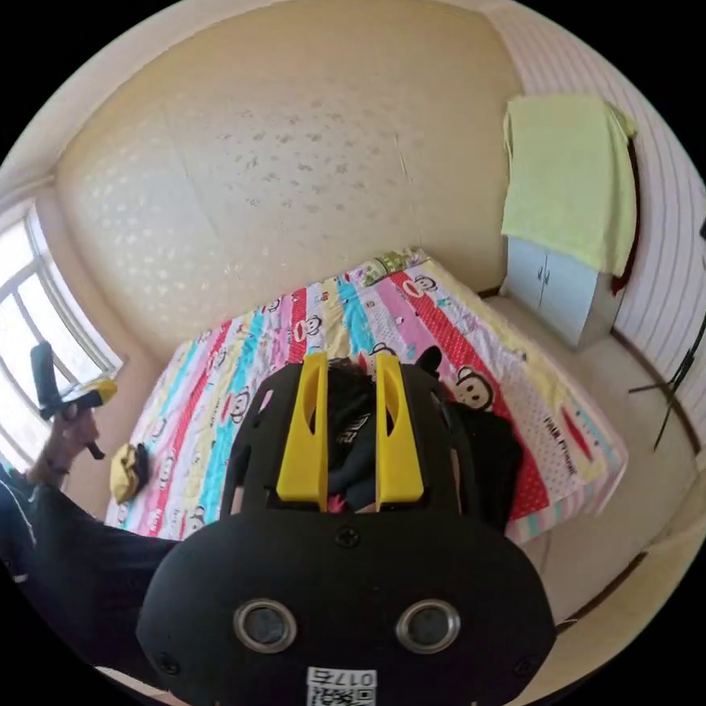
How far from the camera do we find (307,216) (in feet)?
4.327

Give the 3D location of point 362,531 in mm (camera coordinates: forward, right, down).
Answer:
(44, 3, 43)

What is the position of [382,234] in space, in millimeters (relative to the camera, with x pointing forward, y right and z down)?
(1497, 221, -850)

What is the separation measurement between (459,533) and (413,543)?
0.013 metres

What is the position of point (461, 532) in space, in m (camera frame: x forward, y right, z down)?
(0.043, 0.028, 0.045)

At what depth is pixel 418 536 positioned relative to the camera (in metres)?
0.043

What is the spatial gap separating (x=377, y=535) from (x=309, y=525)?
0.055 feet

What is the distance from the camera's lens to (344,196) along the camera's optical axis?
1282 mm

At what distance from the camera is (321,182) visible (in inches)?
47.06

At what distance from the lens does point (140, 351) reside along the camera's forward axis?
153.9 centimetres

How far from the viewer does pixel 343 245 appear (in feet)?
4.931

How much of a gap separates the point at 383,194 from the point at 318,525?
169.9cm

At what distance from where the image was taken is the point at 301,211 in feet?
4.236

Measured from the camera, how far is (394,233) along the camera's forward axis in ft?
4.945

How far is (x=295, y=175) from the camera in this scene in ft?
3.713
